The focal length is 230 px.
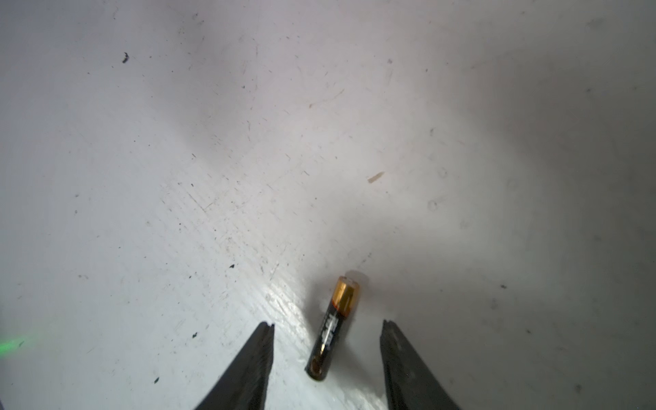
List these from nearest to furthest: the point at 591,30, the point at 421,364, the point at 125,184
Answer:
the point at 421,364 → the point at 591,30 → the point at 125,184

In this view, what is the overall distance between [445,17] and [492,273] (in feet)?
0.370

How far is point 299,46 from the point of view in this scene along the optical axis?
129 mm

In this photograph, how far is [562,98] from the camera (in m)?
0.096

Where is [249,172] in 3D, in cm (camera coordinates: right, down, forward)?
(-4.3, -1.5, 12.9)

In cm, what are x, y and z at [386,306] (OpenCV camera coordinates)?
(2.7, 4.5, 10.6)

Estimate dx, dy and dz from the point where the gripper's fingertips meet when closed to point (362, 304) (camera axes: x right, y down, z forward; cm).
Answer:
(1.8, -0.5, 1.4)

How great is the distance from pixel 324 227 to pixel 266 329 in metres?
0.049

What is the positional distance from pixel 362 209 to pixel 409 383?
65 millimetres

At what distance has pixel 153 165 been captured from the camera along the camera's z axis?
0.486ft

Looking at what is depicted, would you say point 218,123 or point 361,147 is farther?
point 218,123

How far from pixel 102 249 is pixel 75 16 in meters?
0.183

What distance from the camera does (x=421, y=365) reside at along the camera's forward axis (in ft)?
0.228

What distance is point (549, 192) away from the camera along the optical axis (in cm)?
9.4

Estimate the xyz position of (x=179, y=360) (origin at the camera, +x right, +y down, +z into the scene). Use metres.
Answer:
(-0.083, 0.084, 0.130)

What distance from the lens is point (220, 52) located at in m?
0.143

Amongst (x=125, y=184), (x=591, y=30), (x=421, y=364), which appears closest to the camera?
(x=421, y=364)

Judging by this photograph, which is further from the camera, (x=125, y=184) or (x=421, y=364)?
(x=125, y=184)

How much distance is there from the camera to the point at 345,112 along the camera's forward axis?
11.8 cm

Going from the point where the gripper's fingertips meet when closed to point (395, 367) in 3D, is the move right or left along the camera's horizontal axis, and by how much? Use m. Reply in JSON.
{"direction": "right", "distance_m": 0.024}

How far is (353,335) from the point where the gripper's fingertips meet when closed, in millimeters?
22

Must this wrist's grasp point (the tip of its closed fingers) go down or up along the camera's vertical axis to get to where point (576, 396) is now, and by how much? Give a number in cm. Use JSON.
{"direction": "down", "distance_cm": 1.8}

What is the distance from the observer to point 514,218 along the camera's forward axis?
0.096m

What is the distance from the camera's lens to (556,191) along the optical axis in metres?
0.093

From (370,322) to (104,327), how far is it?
0.553 feet

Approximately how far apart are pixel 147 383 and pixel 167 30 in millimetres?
210

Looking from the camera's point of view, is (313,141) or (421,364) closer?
(421,364)
